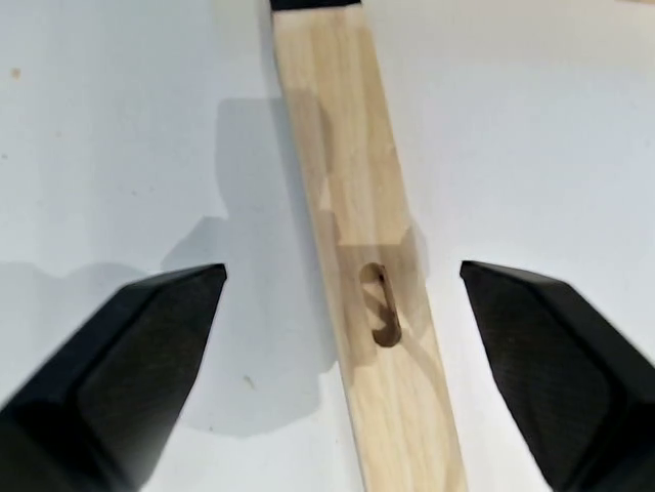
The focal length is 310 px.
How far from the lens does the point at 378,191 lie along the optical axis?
0.107m

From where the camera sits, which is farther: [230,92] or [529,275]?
[230,92]

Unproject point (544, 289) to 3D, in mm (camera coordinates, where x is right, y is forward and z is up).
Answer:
(45, 67, -6)

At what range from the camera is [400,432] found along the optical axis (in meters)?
0.103

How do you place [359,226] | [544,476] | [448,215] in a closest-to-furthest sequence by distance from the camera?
[544,476], [359,226], [448,215]

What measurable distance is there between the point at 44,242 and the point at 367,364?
0.134m

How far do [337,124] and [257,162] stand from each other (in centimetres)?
3.8

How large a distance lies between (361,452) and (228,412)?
5.5cm

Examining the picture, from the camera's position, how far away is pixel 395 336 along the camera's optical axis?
105 mm

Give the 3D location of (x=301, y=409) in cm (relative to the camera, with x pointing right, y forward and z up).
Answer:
(-1.3, 12.5, -6.0)

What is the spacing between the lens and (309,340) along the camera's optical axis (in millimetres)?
127

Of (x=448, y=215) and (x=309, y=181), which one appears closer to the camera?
(x=309, y=181)

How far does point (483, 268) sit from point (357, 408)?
60 millimetres

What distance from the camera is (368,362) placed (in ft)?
0.342

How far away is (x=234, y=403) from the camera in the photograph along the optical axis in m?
0.124

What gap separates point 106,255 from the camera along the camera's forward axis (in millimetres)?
122

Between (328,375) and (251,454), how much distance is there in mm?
43

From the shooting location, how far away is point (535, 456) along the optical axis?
0.068 m

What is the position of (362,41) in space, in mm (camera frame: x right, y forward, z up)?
(10, 110, 77)

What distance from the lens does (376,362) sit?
104 mm

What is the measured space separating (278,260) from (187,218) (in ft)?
0.131

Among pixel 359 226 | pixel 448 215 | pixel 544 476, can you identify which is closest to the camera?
pixel 544 476

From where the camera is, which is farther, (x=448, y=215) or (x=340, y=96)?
(x=448, y=215)
